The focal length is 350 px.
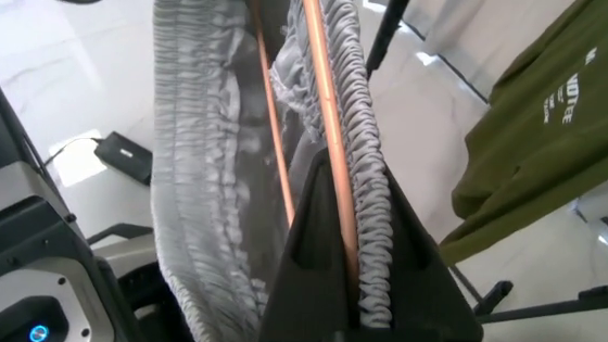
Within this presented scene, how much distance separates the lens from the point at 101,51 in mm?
1355

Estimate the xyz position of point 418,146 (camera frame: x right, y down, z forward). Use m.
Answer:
(0.471, -0.103, 1.408)

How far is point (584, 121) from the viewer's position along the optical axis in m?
0.466

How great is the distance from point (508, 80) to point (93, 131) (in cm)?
125.8

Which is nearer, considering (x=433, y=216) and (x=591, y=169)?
(x=591, y=169)

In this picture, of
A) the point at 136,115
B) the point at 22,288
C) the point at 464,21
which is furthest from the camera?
the point at 464,21

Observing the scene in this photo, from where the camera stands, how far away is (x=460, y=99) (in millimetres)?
1550

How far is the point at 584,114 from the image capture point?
0.471 meters

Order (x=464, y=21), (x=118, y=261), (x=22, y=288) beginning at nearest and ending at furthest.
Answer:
(x=22, y=288) → (x=118, y=261) → (x=464, y=21)

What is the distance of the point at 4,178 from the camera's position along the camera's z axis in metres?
0.398

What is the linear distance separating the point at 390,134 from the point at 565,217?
0.789 meters

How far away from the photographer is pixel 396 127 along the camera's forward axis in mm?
1436

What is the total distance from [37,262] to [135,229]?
0.506 meters

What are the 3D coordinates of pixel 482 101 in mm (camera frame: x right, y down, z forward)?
(817, -317, 1550)

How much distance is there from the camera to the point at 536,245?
1297mm

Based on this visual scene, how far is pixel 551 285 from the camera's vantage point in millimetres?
1218

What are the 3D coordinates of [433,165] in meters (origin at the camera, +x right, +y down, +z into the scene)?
(0.521, -0.022, 1.373)

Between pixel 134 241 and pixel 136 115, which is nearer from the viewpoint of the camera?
pixel 134 241

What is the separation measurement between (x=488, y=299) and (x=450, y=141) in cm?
63.0

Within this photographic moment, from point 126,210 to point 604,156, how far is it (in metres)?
1.166

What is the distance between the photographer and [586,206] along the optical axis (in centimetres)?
135.9

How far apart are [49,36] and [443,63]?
1669 millimetres

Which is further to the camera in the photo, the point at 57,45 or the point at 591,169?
the point at 57,45
